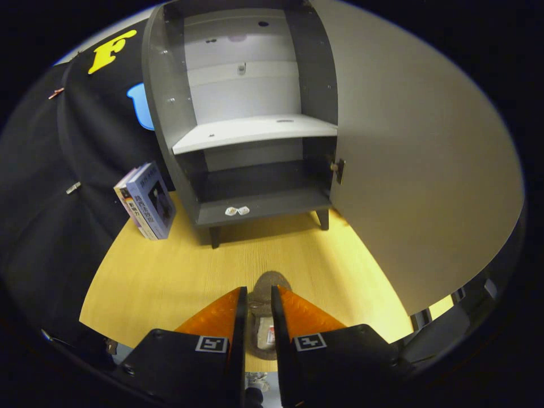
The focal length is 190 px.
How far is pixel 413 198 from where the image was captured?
192 mm

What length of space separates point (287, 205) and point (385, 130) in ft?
1.00

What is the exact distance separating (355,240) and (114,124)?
1.01m

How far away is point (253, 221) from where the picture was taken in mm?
590

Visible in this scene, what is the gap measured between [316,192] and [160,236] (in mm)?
515

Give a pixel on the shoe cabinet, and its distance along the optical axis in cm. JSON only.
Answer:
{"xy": [253, 127], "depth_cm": 36.7}

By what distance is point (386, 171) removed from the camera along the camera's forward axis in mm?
238

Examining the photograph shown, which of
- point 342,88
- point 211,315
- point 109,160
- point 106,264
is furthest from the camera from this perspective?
point 109,160

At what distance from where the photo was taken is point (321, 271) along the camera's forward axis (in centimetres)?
42.8

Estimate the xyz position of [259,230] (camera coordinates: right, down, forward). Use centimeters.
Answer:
(-3.6, 9.2, 55.7)

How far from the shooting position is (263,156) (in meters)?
0.65

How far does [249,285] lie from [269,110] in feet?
1.90

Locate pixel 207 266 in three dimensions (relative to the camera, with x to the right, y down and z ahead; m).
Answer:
(-0.169, 0.191, 0.446)

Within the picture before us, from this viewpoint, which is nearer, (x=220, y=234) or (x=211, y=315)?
(x=211, y=315)

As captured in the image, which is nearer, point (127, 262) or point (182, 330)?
point (182, 330)

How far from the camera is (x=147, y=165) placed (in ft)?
1.59

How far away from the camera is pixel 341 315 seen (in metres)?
0.32

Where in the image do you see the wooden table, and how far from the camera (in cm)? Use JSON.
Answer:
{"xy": [162, 272], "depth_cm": 41.8}

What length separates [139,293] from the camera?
0.35 metres
